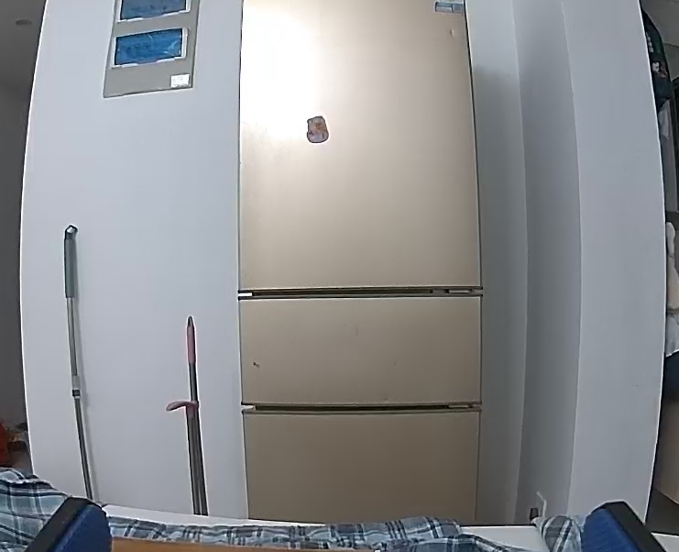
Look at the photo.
Q1. the depth at the point at 537,117? Use feet. Digits only.
A1. 5.1

Q2. camera to the point at 494,410 distance pls
Use feet. Digits only.
A2. 5.5

Q3. What's the distance from my viewpoint to the point at 126,481? Use feet. Digits only.
A3. 5.6

Q4. The point at 136,312: more than 3 feet from the lens or not? Answer yes or no.
A4. Yes

Q5. Which one is more distant from the lens: the point at 469,270 or the point at 506,212?
A5. point at 506,212

Q6. Please estimate how far the point at 513,451 lies from the point at 136,312. Use feet. Digits only.
A6. 4.2

